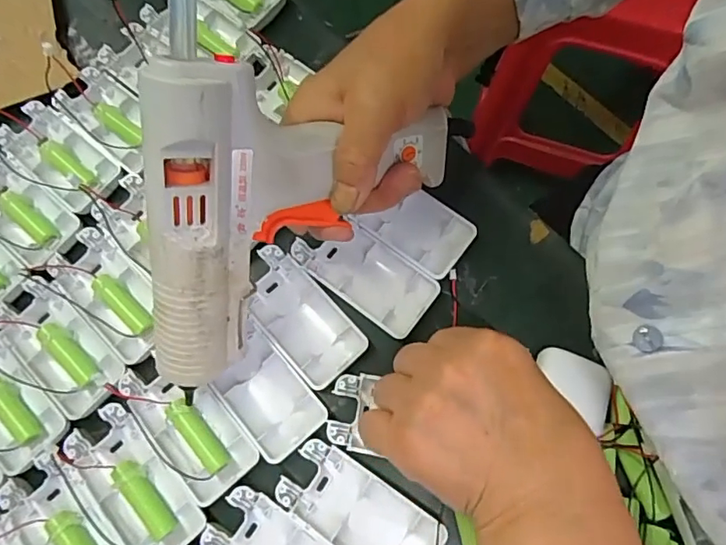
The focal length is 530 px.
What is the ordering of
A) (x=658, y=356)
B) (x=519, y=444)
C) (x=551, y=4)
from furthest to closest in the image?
1. (x=551, y=4)
2. (x=658, y=356)
3. (x=519, y=444)

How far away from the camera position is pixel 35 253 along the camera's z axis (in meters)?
0.356

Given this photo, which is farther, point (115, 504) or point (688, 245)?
point (115, 504)

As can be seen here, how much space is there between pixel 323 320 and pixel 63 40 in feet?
0.965

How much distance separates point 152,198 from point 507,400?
7.38 inches

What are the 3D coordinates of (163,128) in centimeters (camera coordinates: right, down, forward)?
(-8.6, -6.2, 22.7)

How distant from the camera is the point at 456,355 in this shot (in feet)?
0.844

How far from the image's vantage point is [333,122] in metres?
0.277

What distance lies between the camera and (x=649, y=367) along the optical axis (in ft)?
0.843

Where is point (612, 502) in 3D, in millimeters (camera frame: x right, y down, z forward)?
(101, 93, 214)

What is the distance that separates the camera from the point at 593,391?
1.016 feet

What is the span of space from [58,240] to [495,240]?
293 mm

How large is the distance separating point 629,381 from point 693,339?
0.116ft

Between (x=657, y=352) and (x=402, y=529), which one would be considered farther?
(x=402, y=529)

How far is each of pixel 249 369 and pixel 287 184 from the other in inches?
5.16

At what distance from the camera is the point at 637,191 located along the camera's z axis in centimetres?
28.0

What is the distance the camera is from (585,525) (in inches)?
8.14

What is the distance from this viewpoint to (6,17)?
0.402 m

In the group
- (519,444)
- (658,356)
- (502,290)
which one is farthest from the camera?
(502,290)

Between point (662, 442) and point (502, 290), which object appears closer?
point (662, 442)

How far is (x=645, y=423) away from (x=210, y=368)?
0.223 meters

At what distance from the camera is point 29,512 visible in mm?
315

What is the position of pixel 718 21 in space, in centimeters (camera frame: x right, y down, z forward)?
(15.9, -11.2, 23.6)
